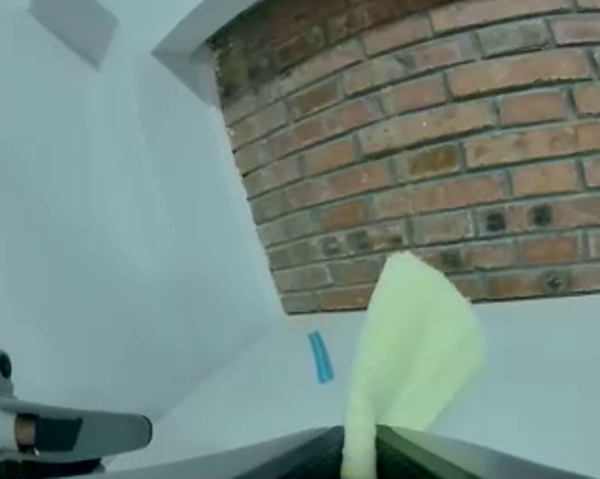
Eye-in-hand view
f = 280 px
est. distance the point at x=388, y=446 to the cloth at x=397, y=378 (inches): 1.3
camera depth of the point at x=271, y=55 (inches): 22.4
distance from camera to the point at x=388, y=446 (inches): 2.4
